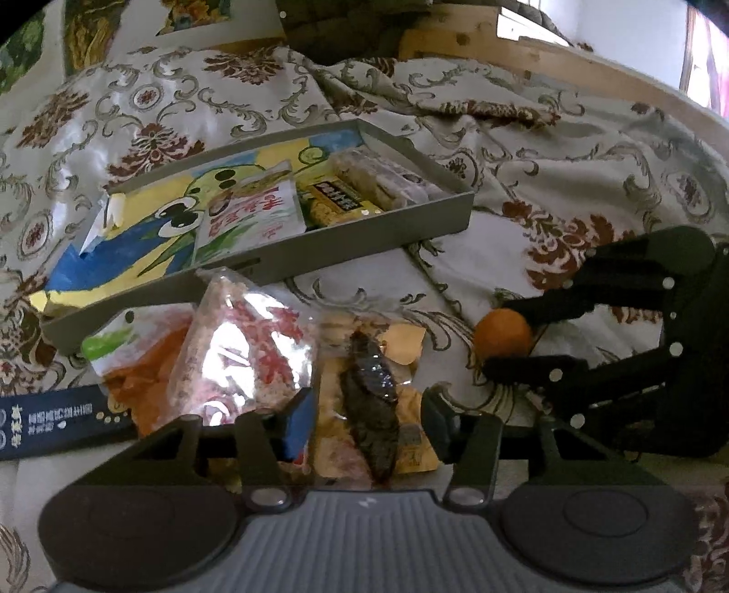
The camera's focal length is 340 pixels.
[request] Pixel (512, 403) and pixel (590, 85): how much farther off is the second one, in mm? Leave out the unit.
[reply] 154
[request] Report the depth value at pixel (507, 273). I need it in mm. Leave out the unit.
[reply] 237
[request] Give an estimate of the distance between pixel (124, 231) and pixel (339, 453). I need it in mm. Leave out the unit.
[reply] 327
